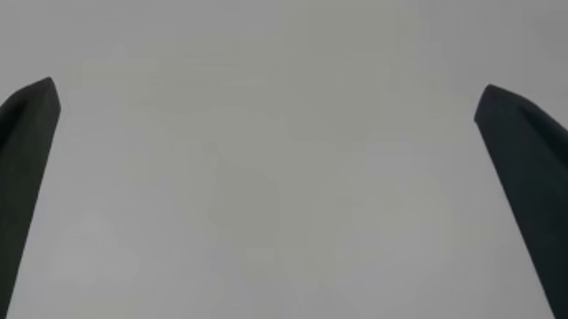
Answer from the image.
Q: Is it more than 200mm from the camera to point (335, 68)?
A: yes
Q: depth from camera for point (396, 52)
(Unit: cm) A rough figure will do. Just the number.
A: 38
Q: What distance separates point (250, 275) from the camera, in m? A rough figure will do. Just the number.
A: 0.25
